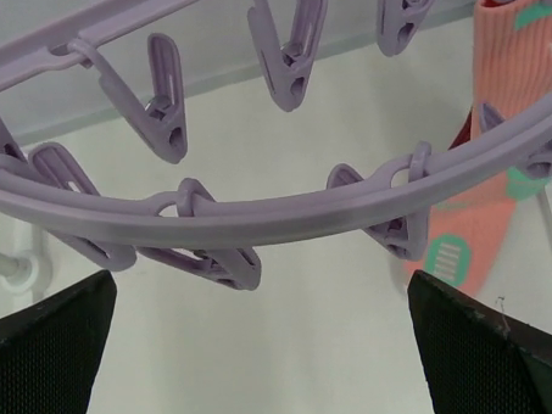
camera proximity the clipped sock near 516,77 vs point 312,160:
The clipped sock near 516,77.
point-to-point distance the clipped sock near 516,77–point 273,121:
0.381 metres.
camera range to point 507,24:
0.249 metres.
